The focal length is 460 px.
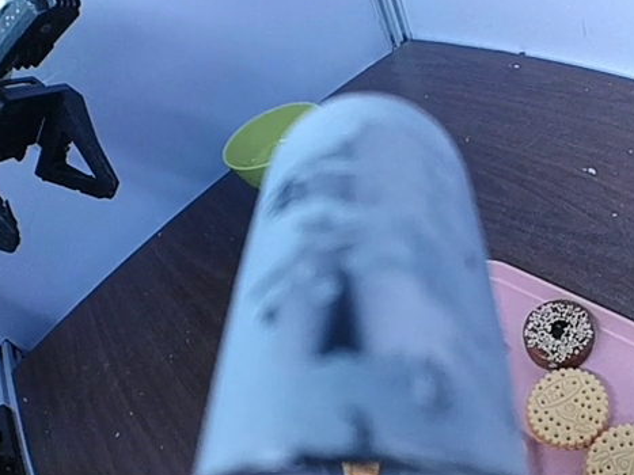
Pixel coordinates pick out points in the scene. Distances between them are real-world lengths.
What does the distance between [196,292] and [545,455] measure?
31.9 centimetres

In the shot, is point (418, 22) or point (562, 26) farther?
point (418, 22)

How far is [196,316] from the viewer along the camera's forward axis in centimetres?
39.2

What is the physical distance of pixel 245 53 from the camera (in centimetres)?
56.1

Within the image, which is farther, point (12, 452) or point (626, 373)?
point (12, 452)

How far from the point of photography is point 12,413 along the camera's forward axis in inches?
15.51

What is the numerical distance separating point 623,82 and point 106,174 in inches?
19.72

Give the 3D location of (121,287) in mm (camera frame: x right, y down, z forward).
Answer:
(-213, 52, 469)

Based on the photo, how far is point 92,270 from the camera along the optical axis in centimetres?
53.8

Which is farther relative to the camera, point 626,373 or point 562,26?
point 562,26

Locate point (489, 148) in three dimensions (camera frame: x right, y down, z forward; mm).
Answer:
(159, -84, 403)

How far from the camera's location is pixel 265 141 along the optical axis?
0.504m

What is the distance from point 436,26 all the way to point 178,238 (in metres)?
0.471

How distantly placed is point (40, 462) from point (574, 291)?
0.466 m

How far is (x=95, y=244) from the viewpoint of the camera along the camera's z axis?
531mm

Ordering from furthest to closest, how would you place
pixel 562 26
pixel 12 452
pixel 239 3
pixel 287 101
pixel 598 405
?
pixel 287 101, pixel 239 3, pixel 562 26, pixel 12 452, pixel 598 405

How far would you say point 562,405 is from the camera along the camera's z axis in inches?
8.42

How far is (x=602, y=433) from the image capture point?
194 mm

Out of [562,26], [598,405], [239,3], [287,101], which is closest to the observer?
[598,405]

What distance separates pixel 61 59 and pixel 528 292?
0.505 meters

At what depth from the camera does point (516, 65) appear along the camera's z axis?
49.1 centimetres

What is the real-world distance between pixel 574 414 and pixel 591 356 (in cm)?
4.4

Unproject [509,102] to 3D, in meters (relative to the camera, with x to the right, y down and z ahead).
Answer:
(0.202, -0.145, 0.446)
